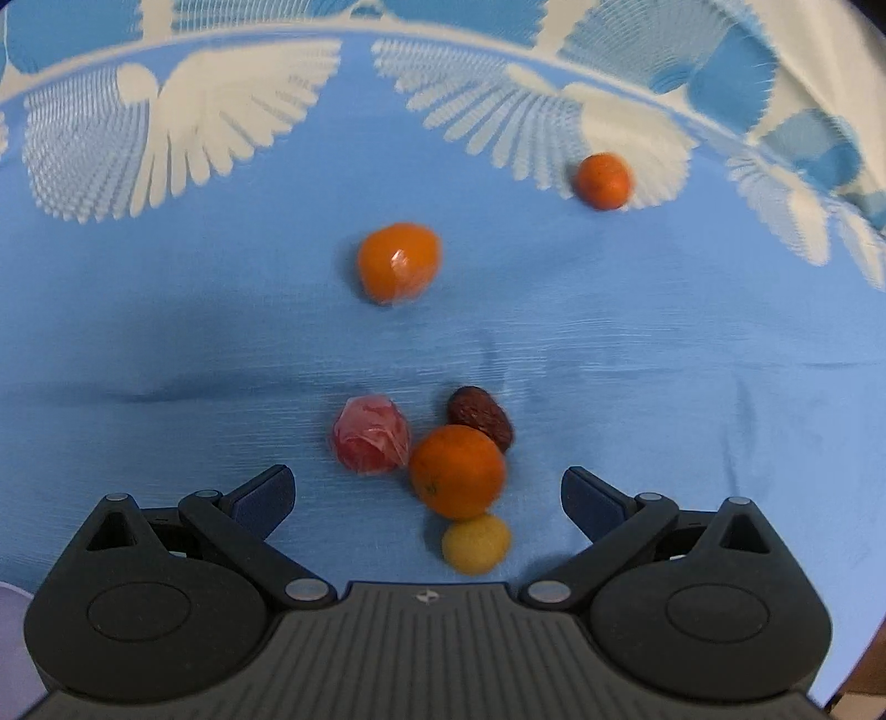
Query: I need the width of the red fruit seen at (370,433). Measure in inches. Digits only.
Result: 1.2
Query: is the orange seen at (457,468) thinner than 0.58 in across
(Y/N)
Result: N
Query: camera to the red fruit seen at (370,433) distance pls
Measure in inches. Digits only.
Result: 6.0
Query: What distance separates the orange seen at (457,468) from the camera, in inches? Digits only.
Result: 5.8
